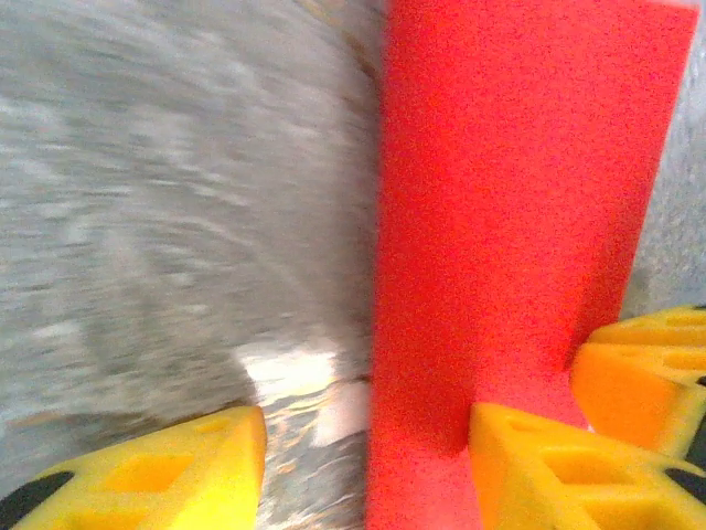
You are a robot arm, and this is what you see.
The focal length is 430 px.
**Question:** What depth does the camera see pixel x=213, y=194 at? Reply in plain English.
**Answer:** Depth: 3.0in.

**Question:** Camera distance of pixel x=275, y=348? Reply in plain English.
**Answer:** I'd say 3.6in.

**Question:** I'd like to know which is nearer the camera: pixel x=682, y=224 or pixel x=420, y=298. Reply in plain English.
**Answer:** Pixel x=420, y=298 is nearer.

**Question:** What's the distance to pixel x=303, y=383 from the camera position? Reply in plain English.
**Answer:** Roughly 3.9in.

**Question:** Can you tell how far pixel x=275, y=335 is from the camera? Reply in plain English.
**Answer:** 3.6in.

